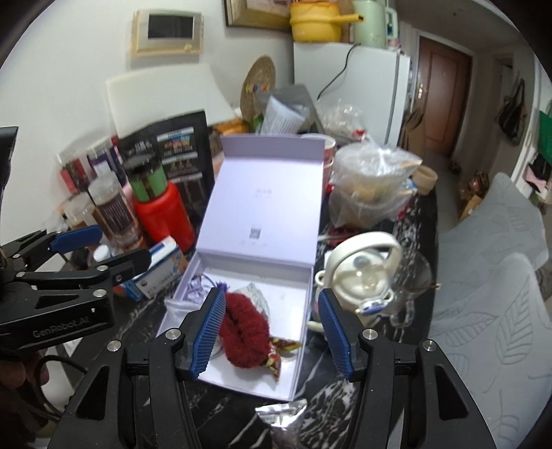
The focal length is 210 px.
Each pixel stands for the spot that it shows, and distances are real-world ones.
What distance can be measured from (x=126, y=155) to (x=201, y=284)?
0.347m

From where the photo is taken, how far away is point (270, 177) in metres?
0.421

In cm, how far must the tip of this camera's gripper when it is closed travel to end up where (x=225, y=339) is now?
15.2

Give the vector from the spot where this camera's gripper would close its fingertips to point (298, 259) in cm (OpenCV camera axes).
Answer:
(4.5, 0.4, 22.8)

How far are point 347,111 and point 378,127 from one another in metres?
0.319

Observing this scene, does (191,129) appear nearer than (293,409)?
No

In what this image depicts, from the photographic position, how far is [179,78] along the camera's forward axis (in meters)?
0.440

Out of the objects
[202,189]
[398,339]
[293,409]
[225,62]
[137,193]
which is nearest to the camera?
[293,409]

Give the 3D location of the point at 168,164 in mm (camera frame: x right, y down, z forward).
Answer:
(-226, -156, 407)

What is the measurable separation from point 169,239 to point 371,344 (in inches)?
15.79

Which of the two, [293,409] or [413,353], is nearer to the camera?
[413,353]

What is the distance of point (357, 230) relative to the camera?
473 millimetres

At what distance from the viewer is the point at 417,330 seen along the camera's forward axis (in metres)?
0.303

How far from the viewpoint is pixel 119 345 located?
2.48 inches

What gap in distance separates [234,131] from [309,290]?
49.2 cm

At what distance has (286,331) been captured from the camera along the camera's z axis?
0.330 meters

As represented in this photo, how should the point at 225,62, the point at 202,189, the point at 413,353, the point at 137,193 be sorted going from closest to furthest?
the point at 413,353, the point at 137,193, the point at 202,189, the point at 225,62

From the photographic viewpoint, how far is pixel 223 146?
437 millimetres

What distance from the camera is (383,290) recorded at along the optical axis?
8.51 inches

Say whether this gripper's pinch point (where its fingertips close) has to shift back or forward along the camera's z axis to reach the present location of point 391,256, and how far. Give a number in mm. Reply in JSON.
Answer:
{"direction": "forward", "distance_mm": 98}

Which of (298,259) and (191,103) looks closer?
(298,259)

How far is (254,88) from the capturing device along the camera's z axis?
532 mm

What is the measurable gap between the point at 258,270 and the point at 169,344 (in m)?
0.322

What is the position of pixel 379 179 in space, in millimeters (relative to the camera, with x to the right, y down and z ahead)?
(203, -107, 354)

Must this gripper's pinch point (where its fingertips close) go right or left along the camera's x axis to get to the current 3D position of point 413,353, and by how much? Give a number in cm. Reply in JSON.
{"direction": "right", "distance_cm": 6.1}

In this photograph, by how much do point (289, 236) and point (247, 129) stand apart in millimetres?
416

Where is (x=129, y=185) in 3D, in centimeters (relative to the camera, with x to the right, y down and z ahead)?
(-30.9, -10.9, 37.7)
